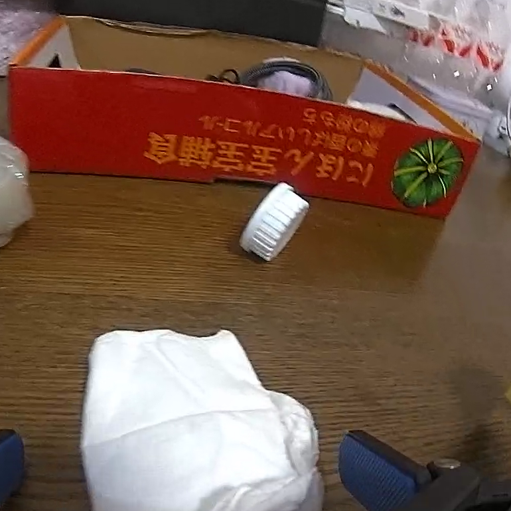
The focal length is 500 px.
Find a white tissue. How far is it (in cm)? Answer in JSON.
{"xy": [201, 462], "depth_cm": 14.1}
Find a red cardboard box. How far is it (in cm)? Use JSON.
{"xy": [83, 114], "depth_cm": 27.4}
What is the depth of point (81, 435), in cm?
15.9
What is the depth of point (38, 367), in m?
0.186
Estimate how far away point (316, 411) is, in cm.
18.8
